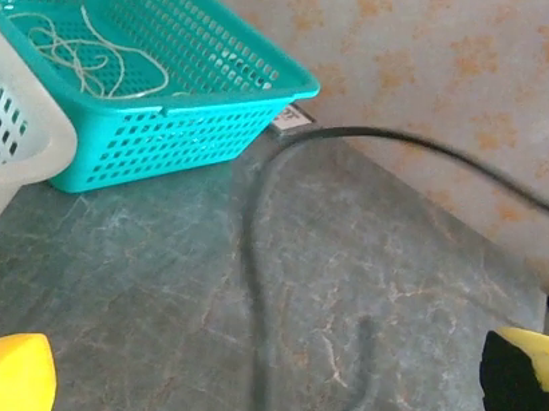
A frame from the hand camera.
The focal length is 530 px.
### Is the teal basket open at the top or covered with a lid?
The teal basket is open at the top.

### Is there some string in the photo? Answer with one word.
Yes

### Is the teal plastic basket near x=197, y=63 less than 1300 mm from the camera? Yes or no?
Yes

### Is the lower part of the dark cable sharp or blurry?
The lower part of the dark cable is blurry.

